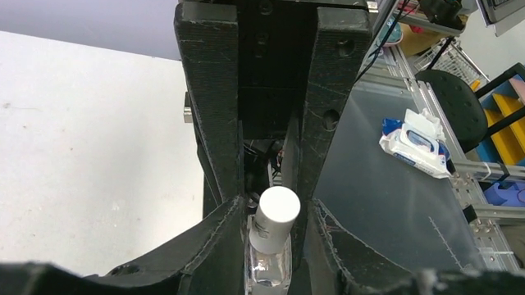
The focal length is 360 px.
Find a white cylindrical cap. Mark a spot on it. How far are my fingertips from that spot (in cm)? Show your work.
Where the fingertips would meet: at (275, 204), depth ≈ 14.9 cm
White cylindrical cap: at (278, 205), depth ≈ 13.0 cm
Ahead = object depth - fingertip depth = 13.0 - 14.9 = -1.9 cm
Right of the fingertips ≈ 0.2 cm
Down from the fingertips ≈ -0.2 cm
Straight-line distance = sqrt(ahead^2 + right^2 + down^2) = sqrt((-1.9)^2 + 0.2^2 + (-0.2)^2) = 1.9 cm
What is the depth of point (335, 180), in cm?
69.2
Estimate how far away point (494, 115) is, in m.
2.167
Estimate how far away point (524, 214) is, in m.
0.781
